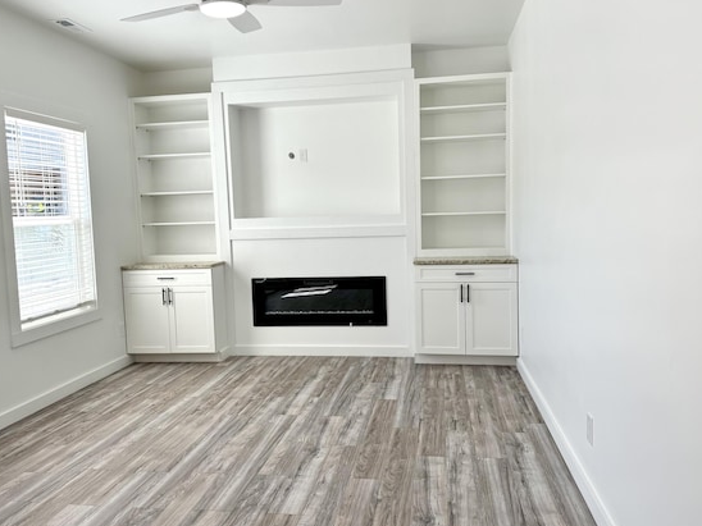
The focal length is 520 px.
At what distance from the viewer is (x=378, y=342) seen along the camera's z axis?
4828mm

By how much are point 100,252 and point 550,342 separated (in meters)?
3.61

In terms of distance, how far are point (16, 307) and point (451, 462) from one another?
117 inches

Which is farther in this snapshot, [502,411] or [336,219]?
[336,219]

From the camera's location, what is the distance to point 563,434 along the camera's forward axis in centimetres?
273

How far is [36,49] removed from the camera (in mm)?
3776

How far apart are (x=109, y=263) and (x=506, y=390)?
3458mm

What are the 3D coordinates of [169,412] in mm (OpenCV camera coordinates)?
(-1237, 1022, 3572)

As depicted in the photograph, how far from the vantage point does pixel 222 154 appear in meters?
4.86

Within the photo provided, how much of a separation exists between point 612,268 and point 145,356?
13.9 feet

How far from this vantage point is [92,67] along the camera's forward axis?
442 centimetres

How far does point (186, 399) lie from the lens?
3826 millimetres

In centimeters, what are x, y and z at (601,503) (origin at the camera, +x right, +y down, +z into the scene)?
(100, 96, 209)

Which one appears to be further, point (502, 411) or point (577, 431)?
point (502, 411)

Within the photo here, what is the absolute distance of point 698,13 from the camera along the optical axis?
1244mm

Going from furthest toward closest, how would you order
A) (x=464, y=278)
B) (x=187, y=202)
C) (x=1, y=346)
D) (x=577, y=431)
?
(x=187, y=202), (x=464, y=278), (x=1, y=346), (x=577, y=431)

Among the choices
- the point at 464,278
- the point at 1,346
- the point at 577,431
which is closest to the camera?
the point at 577,431

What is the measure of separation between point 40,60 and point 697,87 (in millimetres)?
4160

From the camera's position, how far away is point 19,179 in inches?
142

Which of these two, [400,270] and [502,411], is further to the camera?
[400,270]

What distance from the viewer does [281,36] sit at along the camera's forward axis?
4.20 meters

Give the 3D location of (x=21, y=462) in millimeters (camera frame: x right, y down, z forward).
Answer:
(-1818, 1101, 2886)

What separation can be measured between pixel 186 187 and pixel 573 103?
152 inches
